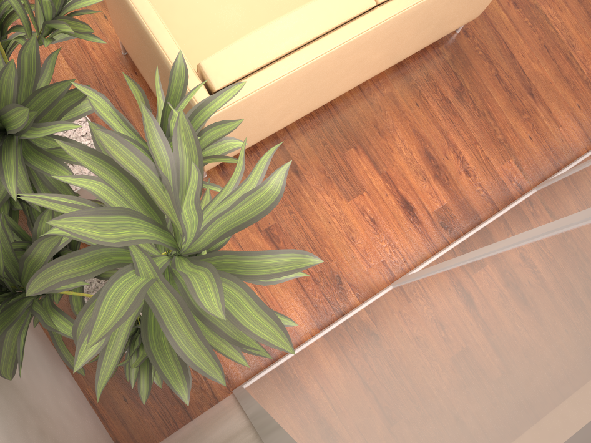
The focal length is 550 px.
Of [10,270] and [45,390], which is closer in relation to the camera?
[10,270]

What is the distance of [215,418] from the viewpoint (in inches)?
86.5

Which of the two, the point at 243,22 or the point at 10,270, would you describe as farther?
the point at 243,22

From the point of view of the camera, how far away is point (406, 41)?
9.23 feet

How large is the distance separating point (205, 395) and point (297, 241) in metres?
0.93

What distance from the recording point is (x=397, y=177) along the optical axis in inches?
123

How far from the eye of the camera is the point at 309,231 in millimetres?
2971

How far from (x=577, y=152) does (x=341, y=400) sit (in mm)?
2820

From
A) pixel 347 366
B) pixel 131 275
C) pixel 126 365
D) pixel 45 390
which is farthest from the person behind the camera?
pixel 45 390

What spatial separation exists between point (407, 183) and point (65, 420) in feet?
6.86

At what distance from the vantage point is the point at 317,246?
117 inches

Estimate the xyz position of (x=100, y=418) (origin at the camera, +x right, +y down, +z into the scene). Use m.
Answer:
(-0.95, 0.95, 2.59)

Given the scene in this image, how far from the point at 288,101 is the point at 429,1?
0.74 metres

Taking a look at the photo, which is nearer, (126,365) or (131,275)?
(131,275)

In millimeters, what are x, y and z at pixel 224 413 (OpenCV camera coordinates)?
(-290, 780, 2181)

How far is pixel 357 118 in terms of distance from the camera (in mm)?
3165

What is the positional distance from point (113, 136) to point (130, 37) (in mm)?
1936

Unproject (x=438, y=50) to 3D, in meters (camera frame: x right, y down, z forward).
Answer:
(0.84, -1.00, 3.35)

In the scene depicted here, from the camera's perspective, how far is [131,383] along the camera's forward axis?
154 centimetres

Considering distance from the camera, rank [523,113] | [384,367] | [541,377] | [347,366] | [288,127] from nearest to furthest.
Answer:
[541,377], [384,367], [347,366], [288,127], [523,113]

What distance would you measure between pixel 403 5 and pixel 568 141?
5.12ft

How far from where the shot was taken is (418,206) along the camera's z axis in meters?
3.11

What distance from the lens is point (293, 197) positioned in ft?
9.84
